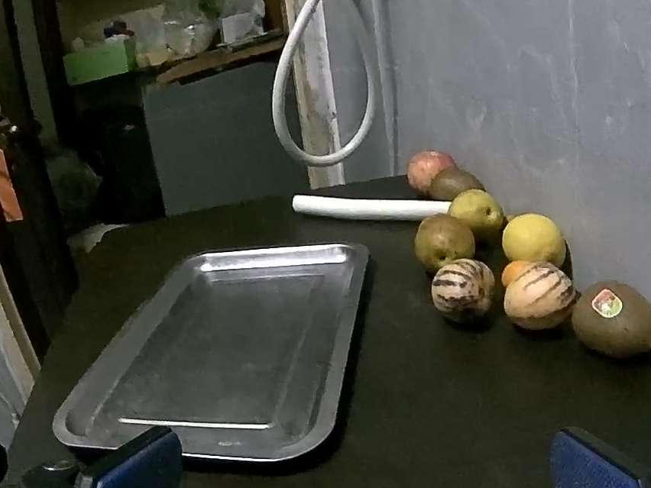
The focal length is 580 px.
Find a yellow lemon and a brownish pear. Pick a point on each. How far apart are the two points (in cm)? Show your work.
Yellow lemon: pixel (533, 239), depth ≈ 49.1 cm
Brownish pear: pixel (442, 242), depth ≈ 51.1 cm
Gap in the image plane ≈ 7.9 cm
Depth gap = 51.1 − 49.1 = 2.0 cm
Distance = √(gap in the image plane² + depth gap²) = √(7.9² + 2.0²) = 8.1 cm
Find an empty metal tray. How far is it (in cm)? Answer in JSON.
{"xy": [108, 402], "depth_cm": 40.7}
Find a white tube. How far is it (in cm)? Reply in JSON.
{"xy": [367, 207], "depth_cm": 66.5}
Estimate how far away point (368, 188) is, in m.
0.78
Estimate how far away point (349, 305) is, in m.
0.48
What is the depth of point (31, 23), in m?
1.74
